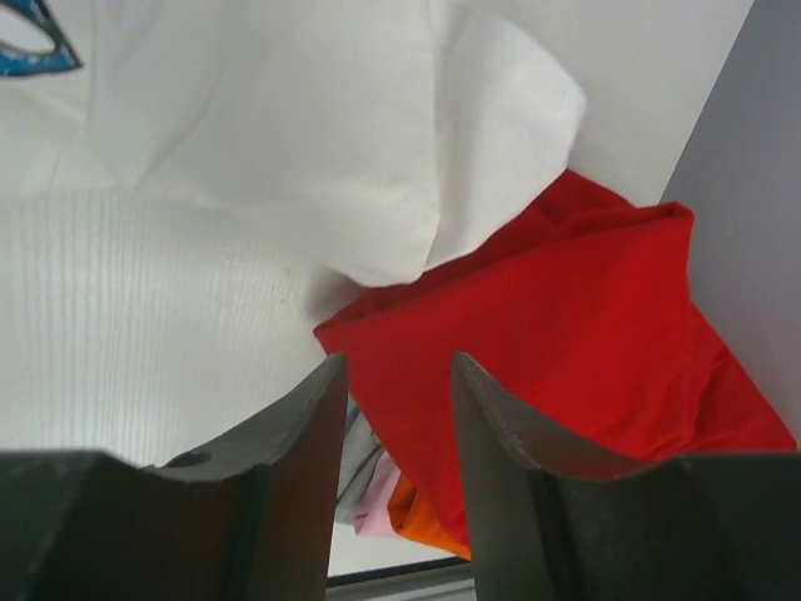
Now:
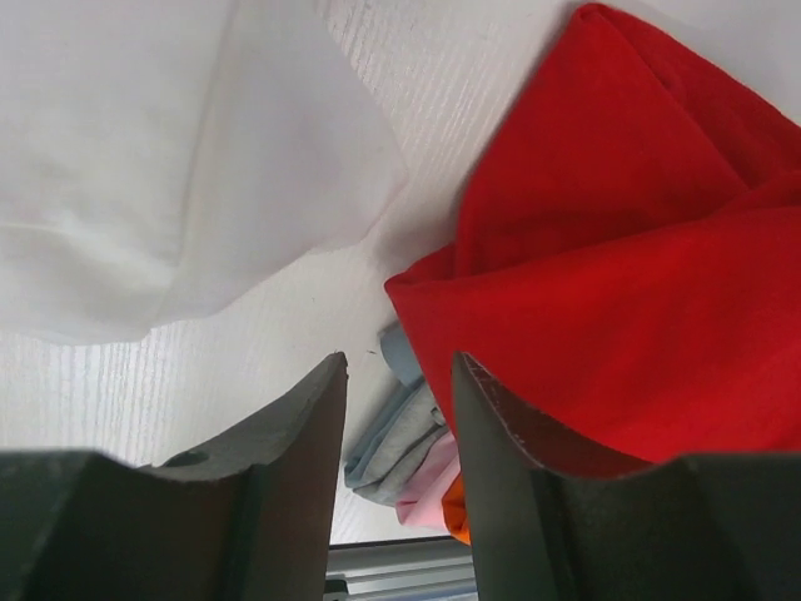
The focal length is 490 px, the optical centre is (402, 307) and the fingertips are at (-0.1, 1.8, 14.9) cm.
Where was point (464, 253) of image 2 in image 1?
[370, 300]
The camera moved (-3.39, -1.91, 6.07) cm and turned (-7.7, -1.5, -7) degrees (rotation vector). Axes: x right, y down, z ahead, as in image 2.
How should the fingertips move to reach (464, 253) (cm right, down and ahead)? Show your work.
Match in image 1: (370, 300)
Lens distortion: small
Corrected for the turn = (370, 300) rotated by (7.7, 1.5, 7) degrees = (388, 231)
Shift in x = 388 - 464 = -76 px
Pixels from centre = 388 - 402 = -14 px
Depth = (focal length * move right - pixels from centre * move ahead) / shift = (490 * (-3.39) - (-14) * 6.07) / (-76) = (-1661.1 - (-84.98)) / (-76) = -1576.12 / (-76) = 20.7 cm
Right of the camera = (x - centre x) * depth / focal length = (464 - 402) * 20.7 / 490 = 2.6 cm
Down from the camera = (y - centre y) * depth / focal length = (253 - 307) * 20.7 / 490 = -2.3 cm
From the fingertips = (right, down, depth) - fingertips = (2.6, -2.3, 20.7) - (-0.1, 1.8, 14.9) = (2.7, -4.1, 5.8) cm
If I closed now, would that point be between the fingertips? no
